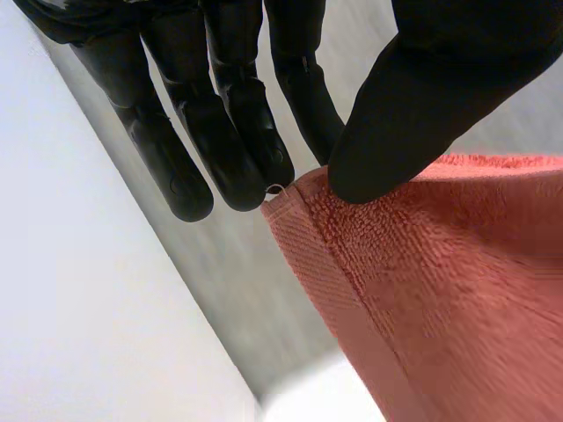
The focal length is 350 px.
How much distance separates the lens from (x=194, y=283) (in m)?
0.705

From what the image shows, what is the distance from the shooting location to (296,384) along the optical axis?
70.3 cm

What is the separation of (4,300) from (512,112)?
870mm

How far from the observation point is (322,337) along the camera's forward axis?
2.350 ft

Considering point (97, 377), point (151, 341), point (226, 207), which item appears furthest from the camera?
point (226, 207)

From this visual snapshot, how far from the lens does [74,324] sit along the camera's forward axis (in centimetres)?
40.3

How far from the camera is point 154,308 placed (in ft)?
1.827

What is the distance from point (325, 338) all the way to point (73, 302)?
480 millimetres

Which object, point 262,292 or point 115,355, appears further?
point 262,292

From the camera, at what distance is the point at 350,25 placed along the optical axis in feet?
2.225

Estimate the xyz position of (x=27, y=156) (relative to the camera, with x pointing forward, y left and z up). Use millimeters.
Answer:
(485, 361, 82)

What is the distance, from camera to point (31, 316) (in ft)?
1.187

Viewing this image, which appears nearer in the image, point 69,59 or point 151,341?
point 151,341

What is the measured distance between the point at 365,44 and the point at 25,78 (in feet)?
2.017

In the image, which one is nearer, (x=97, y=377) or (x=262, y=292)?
(x=97, y=377)

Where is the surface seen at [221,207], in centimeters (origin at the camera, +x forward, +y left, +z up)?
(69.8, 12.3, 1.2)

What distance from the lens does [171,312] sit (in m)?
0.597

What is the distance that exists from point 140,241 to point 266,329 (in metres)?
0.308

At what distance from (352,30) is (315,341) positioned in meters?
0.634

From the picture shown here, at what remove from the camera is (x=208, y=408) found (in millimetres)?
526

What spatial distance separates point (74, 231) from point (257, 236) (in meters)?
0.325

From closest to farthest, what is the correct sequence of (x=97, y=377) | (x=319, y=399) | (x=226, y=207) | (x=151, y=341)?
(x=97, y=377) → (x=151, y=341) → (x=319, y=399) → (x=226, y=207)

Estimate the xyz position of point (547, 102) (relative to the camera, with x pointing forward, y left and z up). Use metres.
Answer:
(0.688, -0.533, 0.225)
